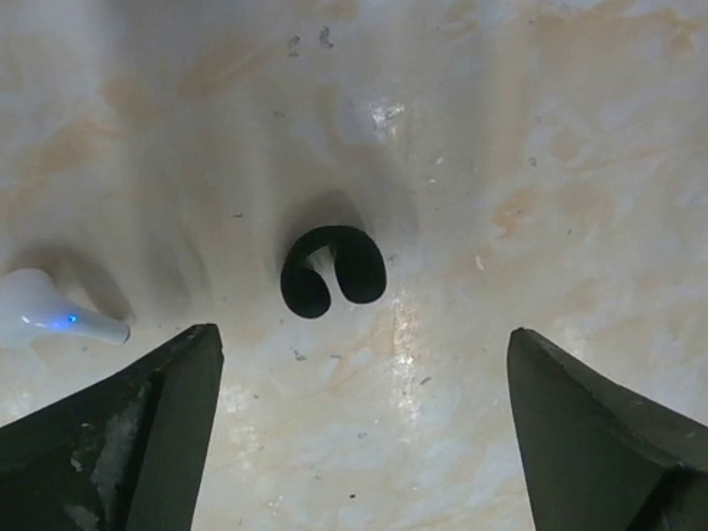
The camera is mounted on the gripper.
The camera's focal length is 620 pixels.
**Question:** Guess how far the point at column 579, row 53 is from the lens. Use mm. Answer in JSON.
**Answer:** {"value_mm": 151}

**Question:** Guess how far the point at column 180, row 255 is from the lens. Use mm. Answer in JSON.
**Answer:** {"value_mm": 148}

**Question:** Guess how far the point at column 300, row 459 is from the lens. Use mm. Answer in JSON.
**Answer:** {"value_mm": 206}

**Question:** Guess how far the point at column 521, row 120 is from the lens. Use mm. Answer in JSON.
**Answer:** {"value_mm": 157}

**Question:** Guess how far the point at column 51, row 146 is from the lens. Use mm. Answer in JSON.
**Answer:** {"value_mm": 125}

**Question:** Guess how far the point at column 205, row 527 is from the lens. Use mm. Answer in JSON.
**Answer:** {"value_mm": 210}

